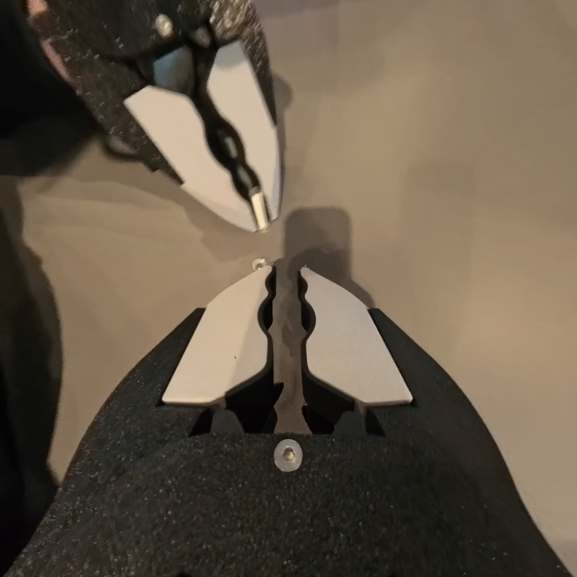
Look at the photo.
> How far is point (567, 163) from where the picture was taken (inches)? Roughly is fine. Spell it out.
Seven inches.
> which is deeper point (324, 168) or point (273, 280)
Point (324, 168).
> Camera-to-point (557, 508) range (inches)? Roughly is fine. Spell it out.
Six inches.
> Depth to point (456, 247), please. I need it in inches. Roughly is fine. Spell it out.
Seven inches.
